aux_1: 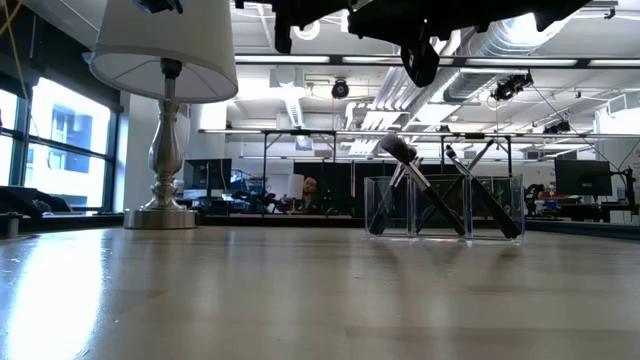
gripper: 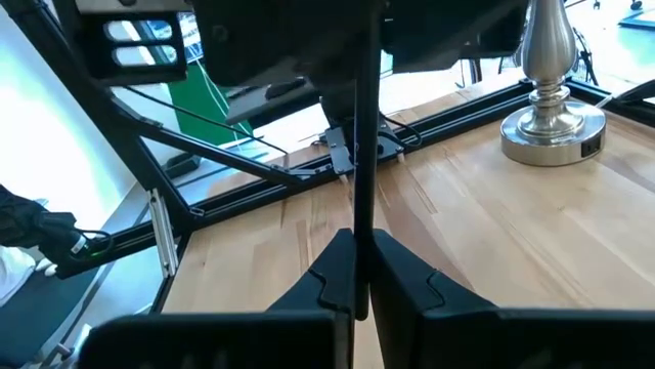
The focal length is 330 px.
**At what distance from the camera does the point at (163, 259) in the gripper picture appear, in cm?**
55.5

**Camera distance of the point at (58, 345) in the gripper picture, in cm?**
136.4

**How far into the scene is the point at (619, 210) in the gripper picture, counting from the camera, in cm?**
35.6

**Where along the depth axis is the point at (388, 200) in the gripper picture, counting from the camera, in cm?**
50.9

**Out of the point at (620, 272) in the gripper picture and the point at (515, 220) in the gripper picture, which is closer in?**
point at (620, 272) in the gripper picture

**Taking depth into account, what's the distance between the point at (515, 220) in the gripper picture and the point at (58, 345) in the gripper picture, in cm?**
178.0

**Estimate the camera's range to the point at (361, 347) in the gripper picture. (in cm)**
32.9

